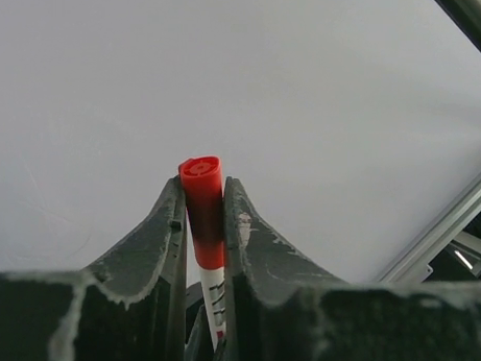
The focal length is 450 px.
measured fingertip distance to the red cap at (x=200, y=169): 1.7 cm.
